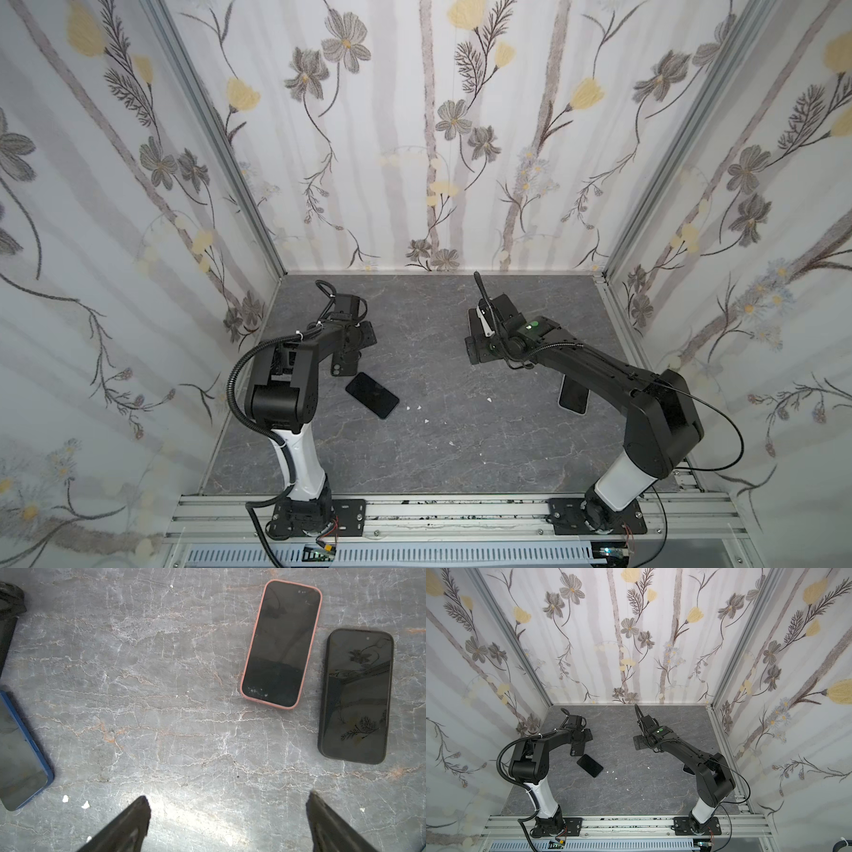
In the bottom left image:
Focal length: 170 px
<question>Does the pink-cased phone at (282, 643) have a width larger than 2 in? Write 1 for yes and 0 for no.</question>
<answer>1</answer>
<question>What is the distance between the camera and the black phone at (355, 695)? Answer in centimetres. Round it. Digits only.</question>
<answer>20</answer>
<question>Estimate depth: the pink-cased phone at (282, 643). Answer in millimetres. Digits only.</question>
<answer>216</answer>
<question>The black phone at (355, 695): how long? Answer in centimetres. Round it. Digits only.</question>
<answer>15</answer>
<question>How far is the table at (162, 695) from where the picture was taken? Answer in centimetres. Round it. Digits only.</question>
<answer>23</answer>
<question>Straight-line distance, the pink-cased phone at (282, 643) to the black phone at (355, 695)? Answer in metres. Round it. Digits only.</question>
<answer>0.11</answer>
